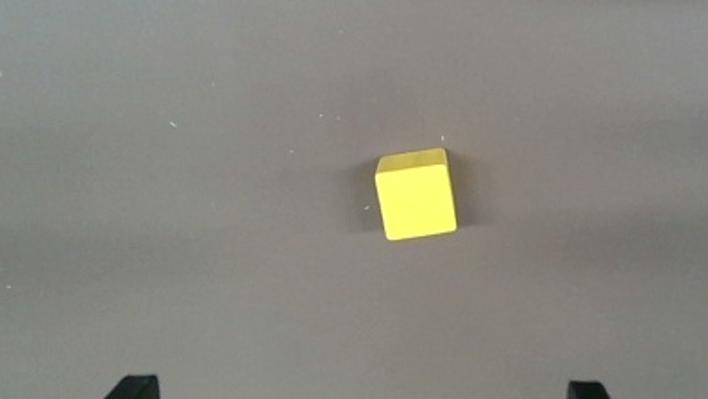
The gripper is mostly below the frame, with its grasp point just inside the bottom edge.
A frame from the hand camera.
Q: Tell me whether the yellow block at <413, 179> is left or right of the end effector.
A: Looks like right.
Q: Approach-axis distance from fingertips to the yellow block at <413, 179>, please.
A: That'd be 30.5 centimetres.
